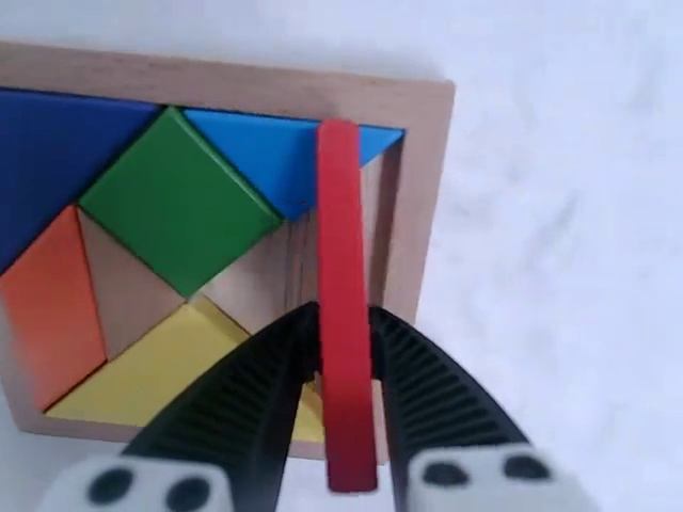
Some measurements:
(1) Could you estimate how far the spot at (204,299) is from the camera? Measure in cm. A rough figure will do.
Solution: 14
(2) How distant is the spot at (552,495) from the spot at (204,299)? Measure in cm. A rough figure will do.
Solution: 10
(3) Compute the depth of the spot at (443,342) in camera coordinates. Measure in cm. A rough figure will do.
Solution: 14
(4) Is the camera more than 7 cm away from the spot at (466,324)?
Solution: yes
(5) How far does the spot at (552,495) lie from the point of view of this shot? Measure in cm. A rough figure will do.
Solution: 7
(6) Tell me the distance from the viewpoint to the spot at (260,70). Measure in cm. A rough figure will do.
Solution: 11
